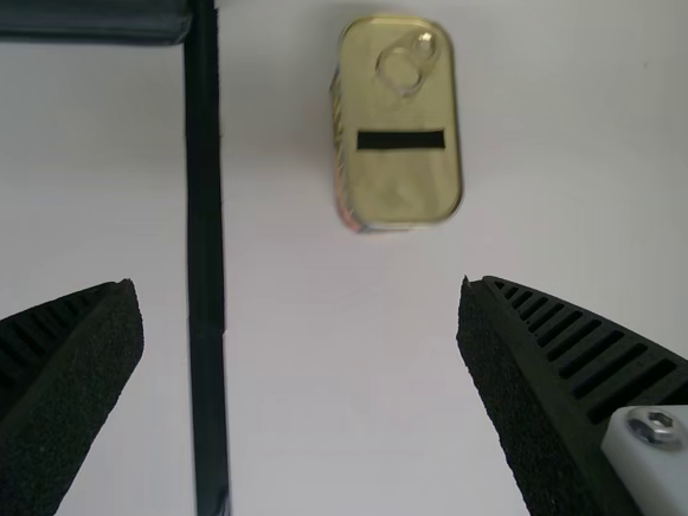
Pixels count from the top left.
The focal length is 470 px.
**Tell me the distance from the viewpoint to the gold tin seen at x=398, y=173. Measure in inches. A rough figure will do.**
That's 9 inches.

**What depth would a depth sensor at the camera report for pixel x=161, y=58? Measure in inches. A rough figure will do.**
Approximately 10 inches.

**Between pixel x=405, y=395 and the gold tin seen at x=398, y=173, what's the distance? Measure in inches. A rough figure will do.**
Approximately 5 inches.

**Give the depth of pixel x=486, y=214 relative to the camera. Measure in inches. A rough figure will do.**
It's roughly 11 inches from the lens.

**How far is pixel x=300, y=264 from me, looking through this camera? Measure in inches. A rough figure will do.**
Somewhere near 10 inches.

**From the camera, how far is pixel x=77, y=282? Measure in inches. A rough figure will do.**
It's 9 inches away.

